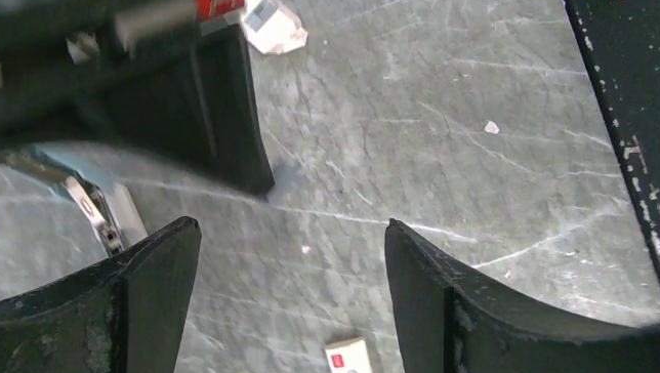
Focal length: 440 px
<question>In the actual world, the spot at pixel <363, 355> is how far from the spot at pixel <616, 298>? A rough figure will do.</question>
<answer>approximately 17 centimetres</answer>
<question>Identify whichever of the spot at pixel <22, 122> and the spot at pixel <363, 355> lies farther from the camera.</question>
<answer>the spot at pixel <363, 355></answer>
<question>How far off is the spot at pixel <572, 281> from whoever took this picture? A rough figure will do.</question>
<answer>approximately 30 centimetres</answer>
